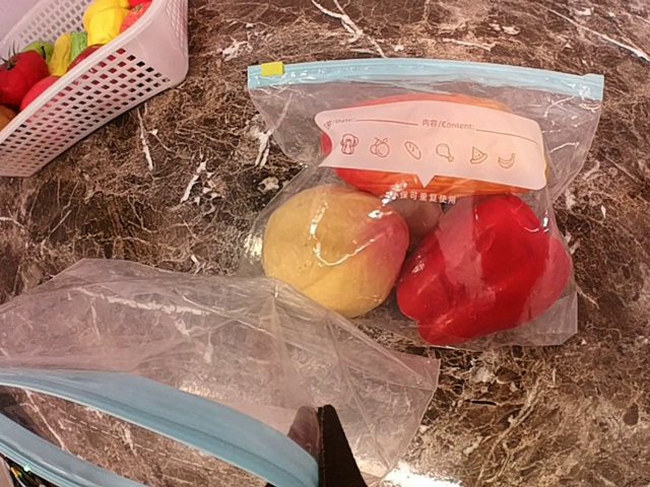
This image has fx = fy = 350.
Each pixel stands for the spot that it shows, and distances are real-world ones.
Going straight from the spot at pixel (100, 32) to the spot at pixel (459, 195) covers 14.8 inches.
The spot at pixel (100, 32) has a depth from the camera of 10.6 inches.
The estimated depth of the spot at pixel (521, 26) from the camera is 9.3 inches.
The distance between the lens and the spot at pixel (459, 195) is 5.5 inches.
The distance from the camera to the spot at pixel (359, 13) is 10.8 inches.
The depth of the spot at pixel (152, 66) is 10.0 inches.
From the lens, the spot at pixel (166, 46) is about 9.7 inches away.
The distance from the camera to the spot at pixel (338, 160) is 5.8 inches.
